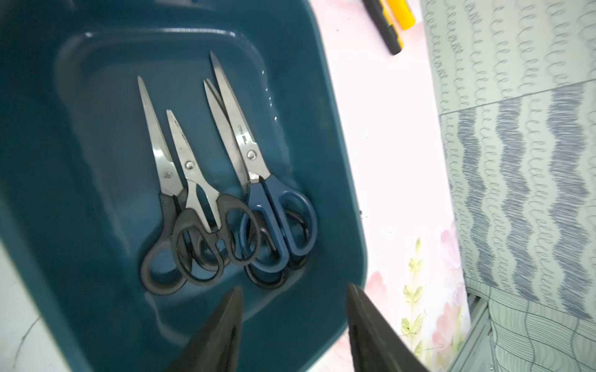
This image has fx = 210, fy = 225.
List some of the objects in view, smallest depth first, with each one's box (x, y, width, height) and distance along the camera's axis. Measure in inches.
1. dark teal plastic bin: [0, 0, 366, 371]; 4.5 in
2. black handled scissors: [138, 77, 120, 217]; 5.6 in
3. blue handled scissors: [204, 52, 114, 221]; 6.5 in
4. black handled scissors: [244, 209, 66, 81]; 7.3 in
5. black and yellow tool: [363, 0, 40, 55]; 9.7 in

